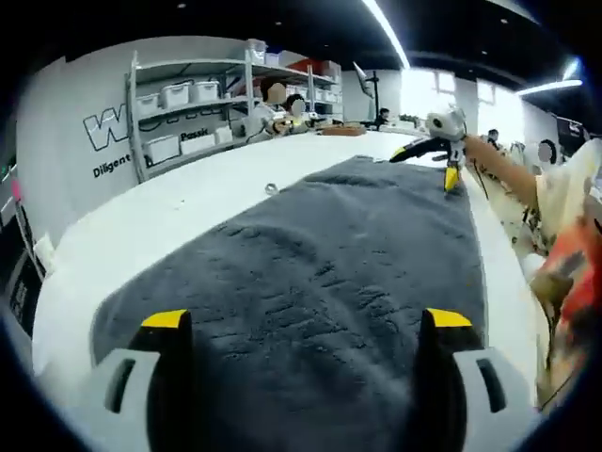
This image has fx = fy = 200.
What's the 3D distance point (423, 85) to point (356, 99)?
Around 184.8 centimetres.
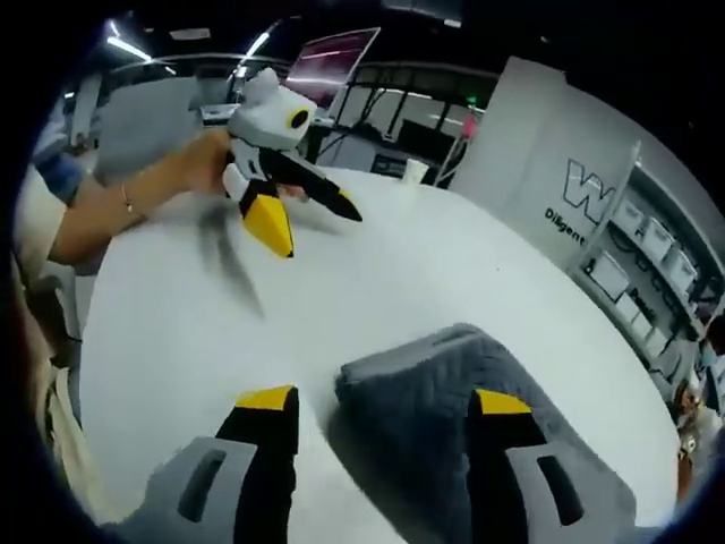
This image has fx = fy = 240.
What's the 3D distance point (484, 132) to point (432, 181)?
Around 87.9 centimetres.
